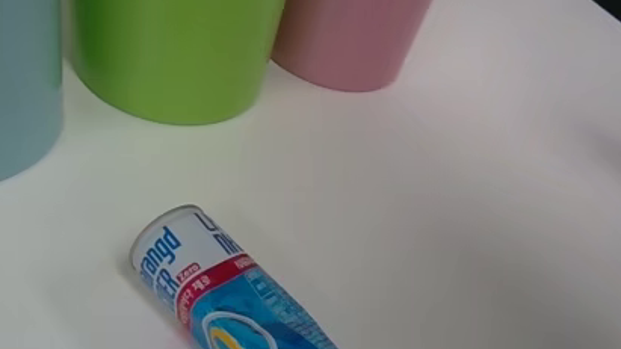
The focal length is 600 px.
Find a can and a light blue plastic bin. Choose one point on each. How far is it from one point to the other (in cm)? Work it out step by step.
Can: at (259, 336), depth ≈ 30.4 cm
Light blue plastic bin: at (27, 58), depth ≈ 32.7 cm
Gap across the image ≈ 20.1 cm
Depth gap = 32.7 − 30.4 = 2.3 cm
Straight-line distance = √(gap across the image² + depth gap²) = √(20.1² + 2.3²) = 20.2 cm
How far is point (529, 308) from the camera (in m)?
0.444
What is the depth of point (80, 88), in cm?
44.0
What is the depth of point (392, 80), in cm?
57.1
